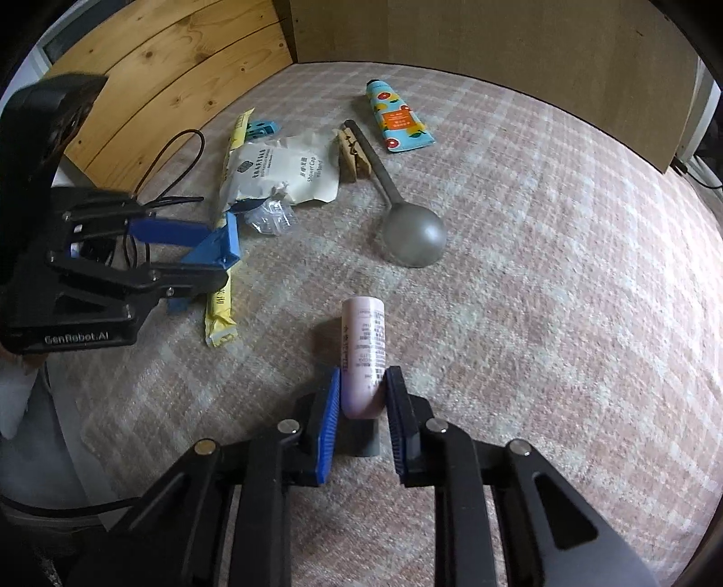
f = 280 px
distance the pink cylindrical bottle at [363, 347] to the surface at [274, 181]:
13 centimetres
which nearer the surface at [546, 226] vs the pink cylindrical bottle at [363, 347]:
the pink cylindrical bottle at [363, 347]
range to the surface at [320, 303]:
15 centimetres
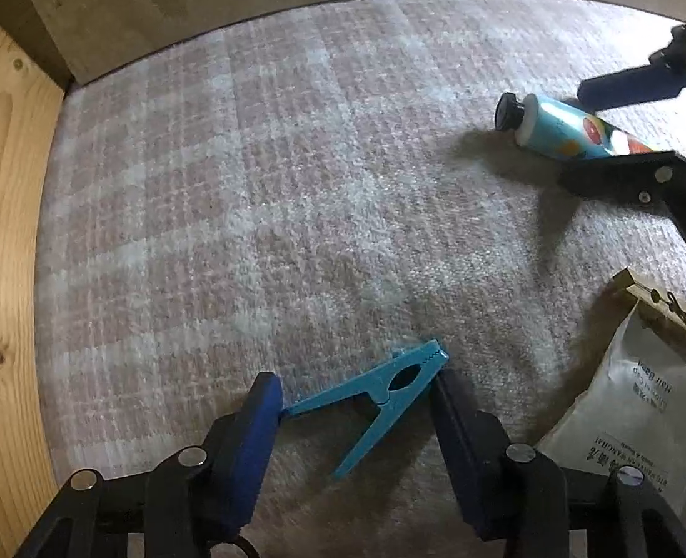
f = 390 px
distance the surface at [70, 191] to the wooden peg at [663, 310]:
27 centimetres
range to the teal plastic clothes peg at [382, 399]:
11 centimetres
